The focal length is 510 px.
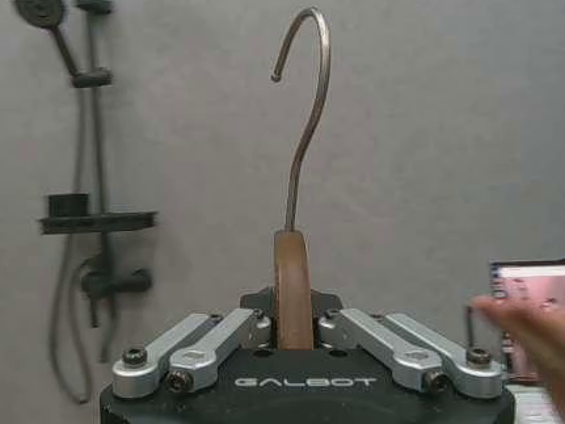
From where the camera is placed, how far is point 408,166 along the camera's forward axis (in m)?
1.196

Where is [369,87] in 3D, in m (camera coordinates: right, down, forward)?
(0.202, -0.292, 1.197)

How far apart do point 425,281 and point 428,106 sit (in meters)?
0.403

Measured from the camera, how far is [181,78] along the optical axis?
1282 millimetres

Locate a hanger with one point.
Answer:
[292, 260]

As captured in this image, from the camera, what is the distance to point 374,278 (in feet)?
4.053

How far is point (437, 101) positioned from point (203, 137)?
56.5 centimetres

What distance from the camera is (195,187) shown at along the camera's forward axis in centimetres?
130.0

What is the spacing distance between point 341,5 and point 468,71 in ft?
1.077

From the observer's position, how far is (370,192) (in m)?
1.219

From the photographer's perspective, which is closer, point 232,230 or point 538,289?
point 538,289

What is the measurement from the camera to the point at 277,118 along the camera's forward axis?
1244 millimetres

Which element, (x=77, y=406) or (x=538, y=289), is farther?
(x=77, y=406)

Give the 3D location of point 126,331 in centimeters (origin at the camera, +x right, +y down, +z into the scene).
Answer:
(-41.7, 31.8, 137.3)

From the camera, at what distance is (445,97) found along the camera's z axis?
116.6 cm

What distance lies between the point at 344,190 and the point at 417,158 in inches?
7.26

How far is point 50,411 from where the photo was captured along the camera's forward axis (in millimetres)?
1438
